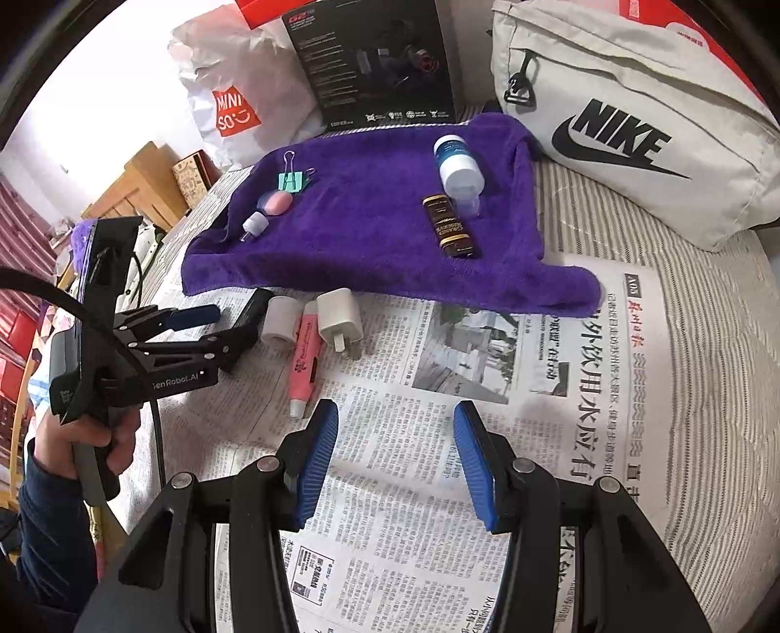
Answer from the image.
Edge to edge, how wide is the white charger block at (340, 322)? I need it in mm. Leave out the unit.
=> 28
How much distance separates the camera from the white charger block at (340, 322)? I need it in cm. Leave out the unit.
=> 19.1
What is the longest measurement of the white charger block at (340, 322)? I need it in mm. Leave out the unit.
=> 42
